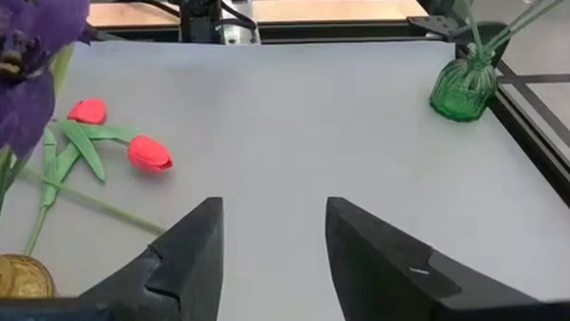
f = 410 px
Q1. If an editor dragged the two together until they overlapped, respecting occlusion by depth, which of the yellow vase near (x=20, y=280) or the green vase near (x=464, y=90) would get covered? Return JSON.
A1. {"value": "the green vase"}

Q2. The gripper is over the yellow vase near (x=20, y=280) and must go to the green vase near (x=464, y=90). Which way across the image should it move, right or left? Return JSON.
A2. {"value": "right"}

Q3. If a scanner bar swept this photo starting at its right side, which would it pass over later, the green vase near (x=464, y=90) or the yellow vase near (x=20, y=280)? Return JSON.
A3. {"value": "the yellow vase"}

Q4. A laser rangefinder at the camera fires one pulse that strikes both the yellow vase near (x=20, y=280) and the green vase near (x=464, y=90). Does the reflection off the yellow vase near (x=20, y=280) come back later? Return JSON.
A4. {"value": "no"}

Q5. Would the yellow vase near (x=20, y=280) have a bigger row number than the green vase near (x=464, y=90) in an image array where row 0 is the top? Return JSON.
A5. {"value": "yes"}

